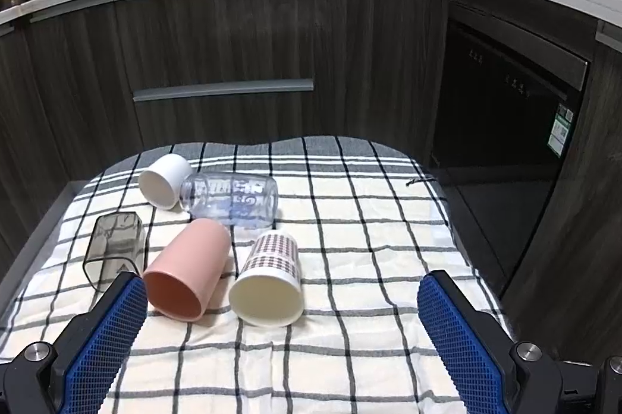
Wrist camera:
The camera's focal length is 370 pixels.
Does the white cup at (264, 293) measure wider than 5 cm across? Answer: yes
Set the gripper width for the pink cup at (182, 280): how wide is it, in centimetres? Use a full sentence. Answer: A grasp on the pink cup at (182, 280) requires a jaw opening of about 6.6 cm.
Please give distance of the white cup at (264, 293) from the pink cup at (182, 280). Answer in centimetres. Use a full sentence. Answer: The straight-line distance between the white cup at (264, 293) and the pink cup at (182, 280) is 8.0 cm.
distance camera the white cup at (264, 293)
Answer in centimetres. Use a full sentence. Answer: Along the camera's viewing axis, the white cup at (264, 293) is 33.7 cm out.
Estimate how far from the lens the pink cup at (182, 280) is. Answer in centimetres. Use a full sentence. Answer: The pink cup at (182, 280) lies at roughly 32.8 cm from the camera.
